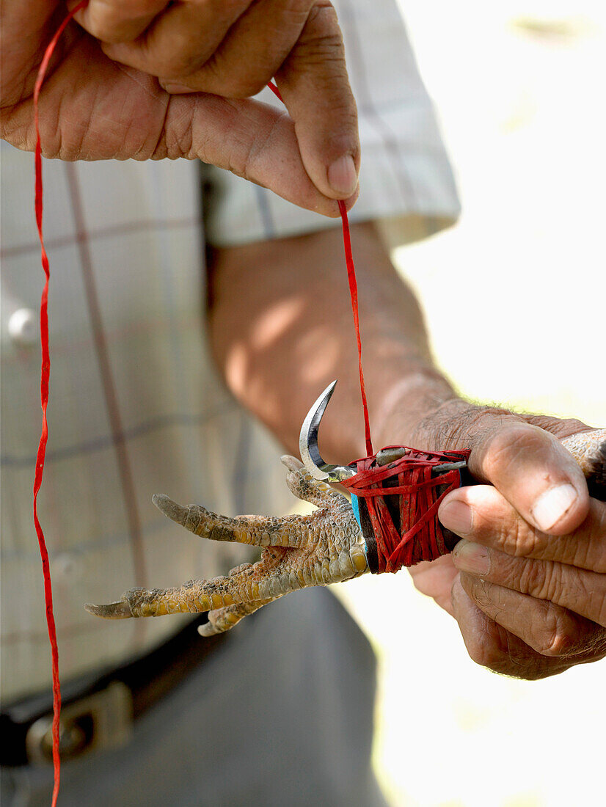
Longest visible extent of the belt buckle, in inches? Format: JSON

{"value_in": 2.0}

